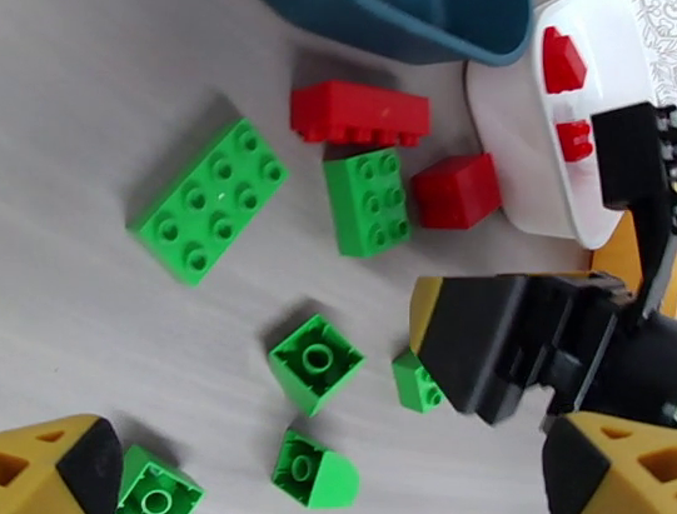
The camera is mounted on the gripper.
Determine the additional camera distance of pixel column 531, row 5 over the green bricks @ column 204, row 200.

Roughly 61 mm farther from the camera.

Give the 3D distance separating pixel column 622, row 254 and the green bricks @ column 204, row 200.

Roughly 389 mm in a straight line.

how far apart pixel column 142, row 455 and pixel column 531, row 5

That's roughly 297 mm.

Pixel column 142, row 455 is how far from the camera?

That's 190 mm.

Is it the case that pixel column 570, row 397 is closer to the camera than pixel column 640, row 69? True or false?

true

Identify the one closer to the camera: pixel column 622, row 254 or pixel column 119, row 453.

Looks like pixel column 119, row 453.

